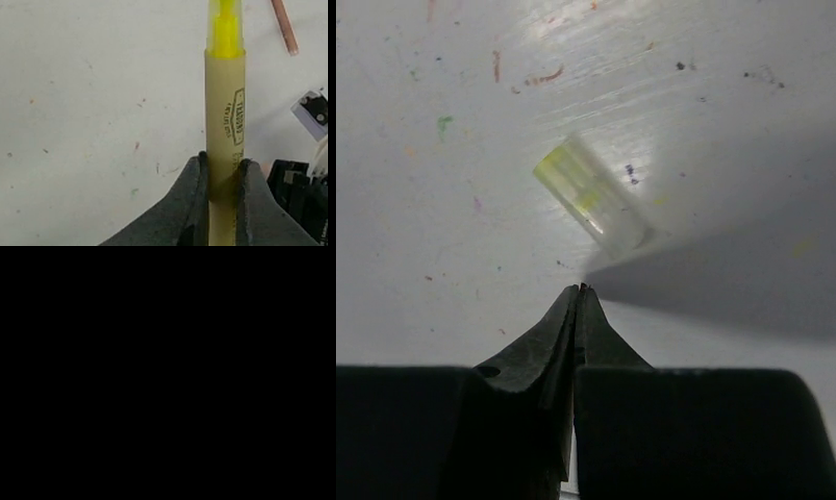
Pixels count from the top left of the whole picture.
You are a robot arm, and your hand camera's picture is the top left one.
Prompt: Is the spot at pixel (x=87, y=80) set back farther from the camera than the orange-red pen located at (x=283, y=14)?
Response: no

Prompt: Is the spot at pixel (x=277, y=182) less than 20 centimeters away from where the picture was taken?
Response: no

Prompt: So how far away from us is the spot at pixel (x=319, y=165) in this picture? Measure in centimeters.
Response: about 36.7 centimeters

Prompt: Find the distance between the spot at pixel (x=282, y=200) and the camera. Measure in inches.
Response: about 14.3 inches

